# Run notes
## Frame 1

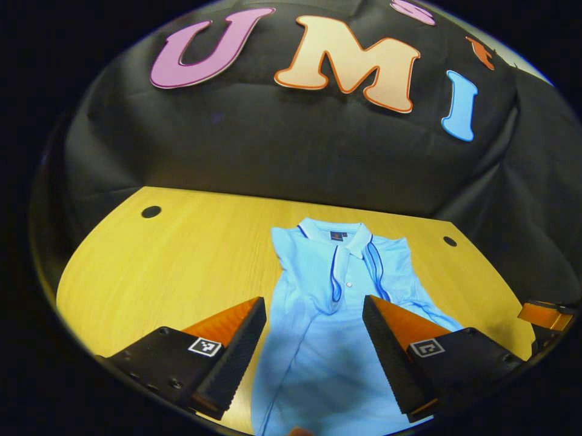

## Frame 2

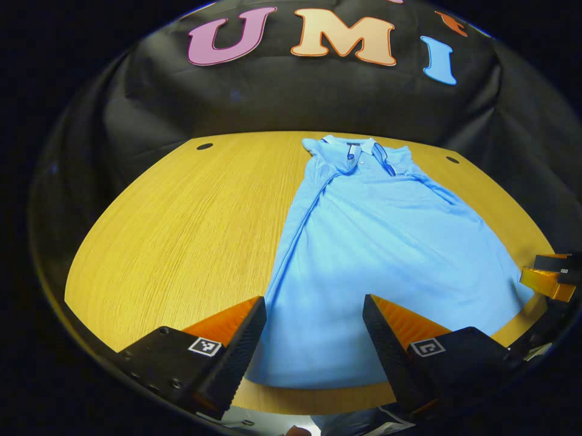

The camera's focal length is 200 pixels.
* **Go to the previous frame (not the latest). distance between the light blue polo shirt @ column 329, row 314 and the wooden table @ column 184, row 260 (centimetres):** 25.6
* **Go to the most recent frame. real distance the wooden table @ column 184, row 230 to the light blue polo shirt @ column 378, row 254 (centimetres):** 27.8
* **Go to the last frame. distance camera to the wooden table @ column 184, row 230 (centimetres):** 26.7
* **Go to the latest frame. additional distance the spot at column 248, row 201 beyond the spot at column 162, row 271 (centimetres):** 10.0
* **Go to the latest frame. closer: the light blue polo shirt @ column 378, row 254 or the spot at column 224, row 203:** light blue polo shirt @ column 378, row 254
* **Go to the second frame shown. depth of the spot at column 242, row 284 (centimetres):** 20.0
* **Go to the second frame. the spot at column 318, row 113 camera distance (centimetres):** 55.3
